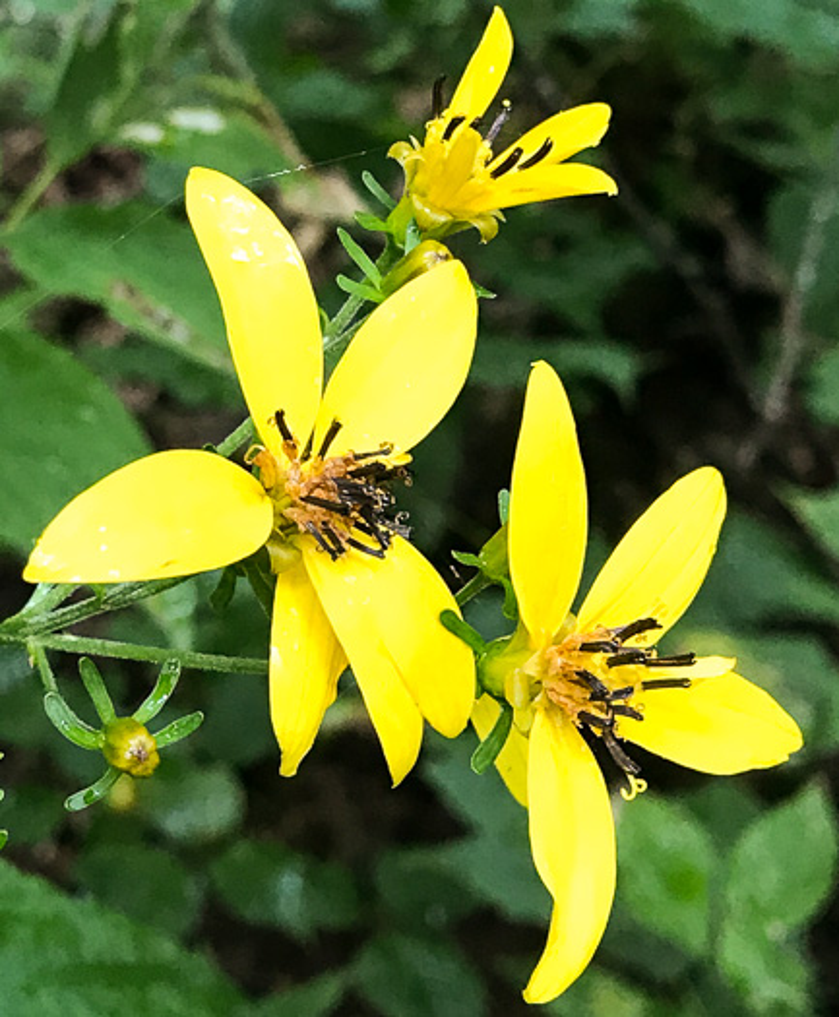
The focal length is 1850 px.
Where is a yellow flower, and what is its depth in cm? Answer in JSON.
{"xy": [607, 671], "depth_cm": 13.6}
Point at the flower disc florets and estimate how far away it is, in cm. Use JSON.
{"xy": [334, 493], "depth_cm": 12.8}
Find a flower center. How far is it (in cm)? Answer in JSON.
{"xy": [607, 682], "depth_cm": 13.5}
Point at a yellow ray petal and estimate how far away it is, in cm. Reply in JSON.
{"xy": [568, 849], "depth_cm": 12.7}
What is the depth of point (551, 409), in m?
0.126
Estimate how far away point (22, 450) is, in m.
0.164
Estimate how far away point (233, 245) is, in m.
0.125
